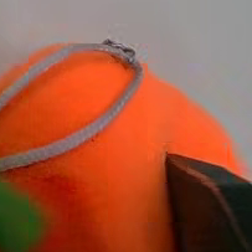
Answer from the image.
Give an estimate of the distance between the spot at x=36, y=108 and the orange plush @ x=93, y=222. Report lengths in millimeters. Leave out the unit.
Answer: 22
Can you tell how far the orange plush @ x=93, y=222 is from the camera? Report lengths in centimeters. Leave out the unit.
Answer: 8.3
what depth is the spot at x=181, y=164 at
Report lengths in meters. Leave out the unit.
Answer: 0.091
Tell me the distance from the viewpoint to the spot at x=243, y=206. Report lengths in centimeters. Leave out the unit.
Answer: 7.6
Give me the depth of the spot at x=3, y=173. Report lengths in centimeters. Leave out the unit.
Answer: 8.1
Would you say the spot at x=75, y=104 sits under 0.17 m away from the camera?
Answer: Yes.
